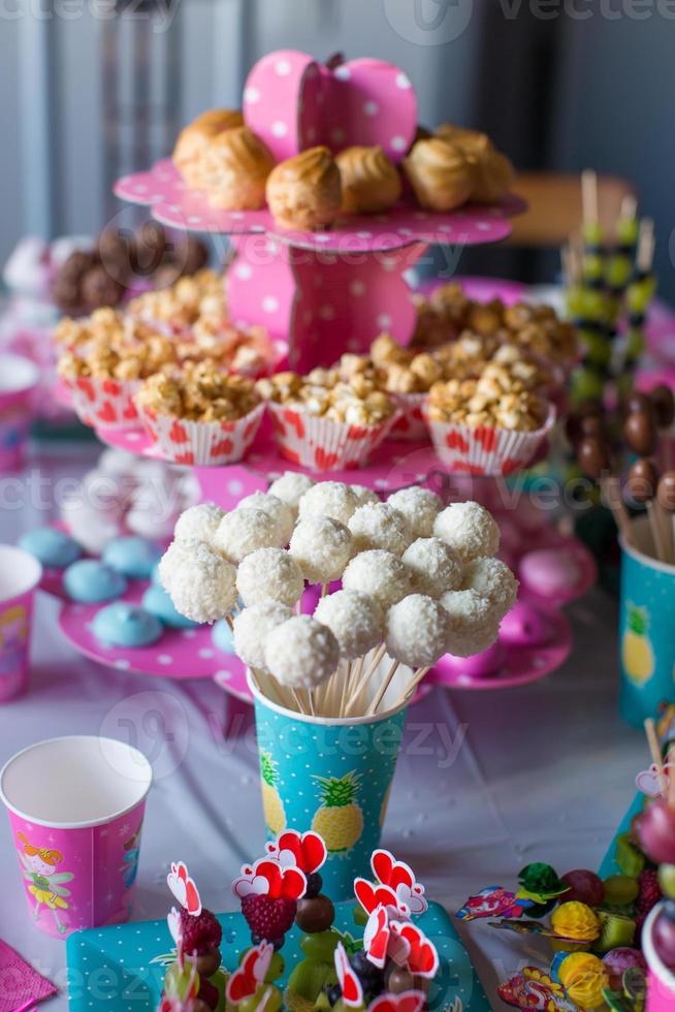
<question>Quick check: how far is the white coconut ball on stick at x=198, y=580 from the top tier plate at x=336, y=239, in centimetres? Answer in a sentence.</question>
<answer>The white coconut ball on stick at x=198, y=580 and the top tier plate at x=336, y=239 are 22.2 centimetres apart.</answer>
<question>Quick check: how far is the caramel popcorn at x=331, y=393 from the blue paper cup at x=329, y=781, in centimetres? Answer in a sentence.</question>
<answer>The caramel popcorn at x=331, y=393 and the blue paper cup at x=329, y=781 are 20.8 centimetres apart.</answer>
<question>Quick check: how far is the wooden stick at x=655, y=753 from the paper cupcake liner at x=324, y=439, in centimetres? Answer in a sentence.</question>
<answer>The wooden stick at x=655, y=753 and the paper cupcake liner at x=324, y=439 are 25.4 centimetres apart.</answer>
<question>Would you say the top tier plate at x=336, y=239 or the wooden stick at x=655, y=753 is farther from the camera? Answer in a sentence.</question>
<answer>Looking at the top tier plate at x=336, y=239 and the wooden stick at x=655, y=753, the one further back is the top tier plate.</answer>
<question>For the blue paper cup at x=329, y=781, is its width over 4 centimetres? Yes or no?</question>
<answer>yes</answer>
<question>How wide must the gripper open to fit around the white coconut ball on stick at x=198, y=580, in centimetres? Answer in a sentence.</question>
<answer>The span of the white coconut ball on stick at x=198, y=580 from edge to edge is 2.8 centimetres.</answer>
